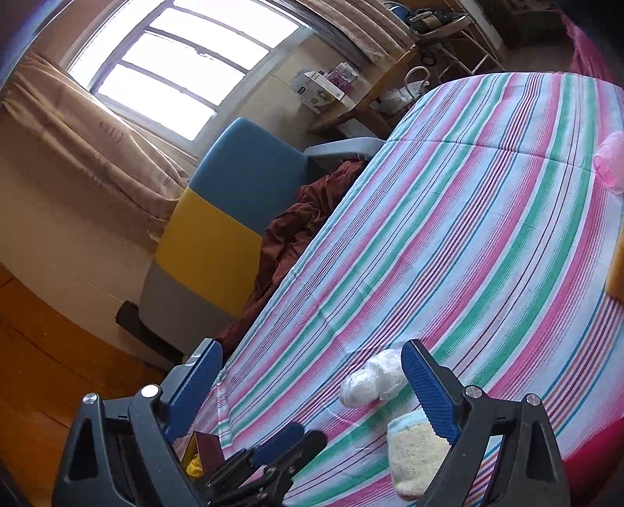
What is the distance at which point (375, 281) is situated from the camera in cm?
28.9

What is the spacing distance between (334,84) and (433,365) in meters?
1.25

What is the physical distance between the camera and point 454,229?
22.3 centimetres

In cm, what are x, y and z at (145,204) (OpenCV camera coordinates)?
(-77.5, -32.4, 90.0)

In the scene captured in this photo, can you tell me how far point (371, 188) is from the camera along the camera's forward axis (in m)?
0.39

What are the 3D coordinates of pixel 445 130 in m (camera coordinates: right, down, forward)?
(0.218, -0.231, 0.293)

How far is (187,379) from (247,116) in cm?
131.4

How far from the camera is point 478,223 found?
0.20 meters

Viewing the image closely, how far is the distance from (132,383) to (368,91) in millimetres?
1950

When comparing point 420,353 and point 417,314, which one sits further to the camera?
point 417,314

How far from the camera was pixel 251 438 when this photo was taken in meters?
0.32

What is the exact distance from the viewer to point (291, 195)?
0.92 m

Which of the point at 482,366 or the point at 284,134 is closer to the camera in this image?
the point at 482,366

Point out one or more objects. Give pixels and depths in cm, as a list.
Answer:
- ball [373,380]: 18.2 cm
- pouch [415,456]: 10.9 cm

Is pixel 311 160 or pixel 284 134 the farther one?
pixel 284 134

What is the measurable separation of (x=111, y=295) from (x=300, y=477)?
1519mm

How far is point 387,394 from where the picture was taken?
18.3cm

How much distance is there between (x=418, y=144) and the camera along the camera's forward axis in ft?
1.11
